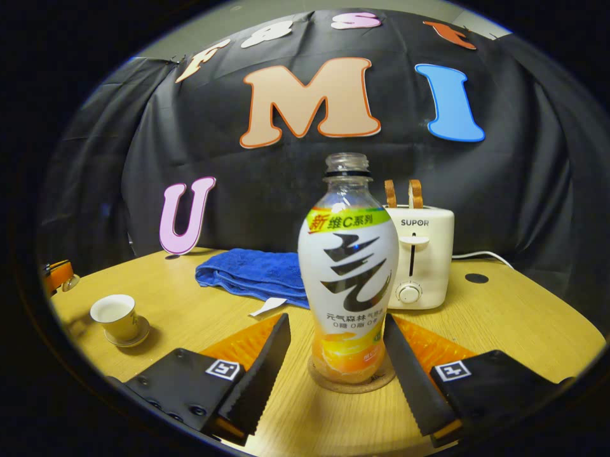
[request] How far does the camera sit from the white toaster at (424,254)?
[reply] ~9.1 in
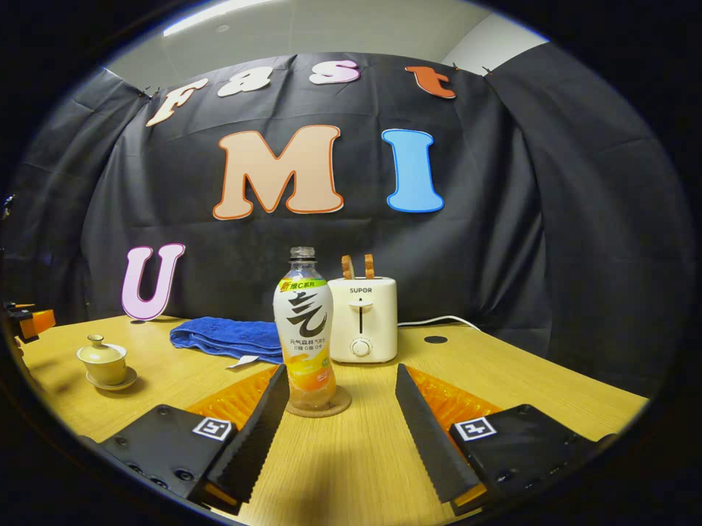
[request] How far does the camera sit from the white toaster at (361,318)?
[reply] ~15.0 in
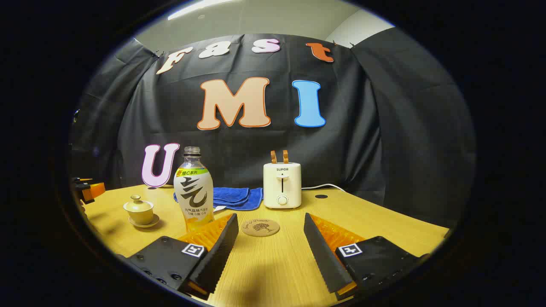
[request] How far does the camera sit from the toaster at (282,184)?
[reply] ~19.3 in
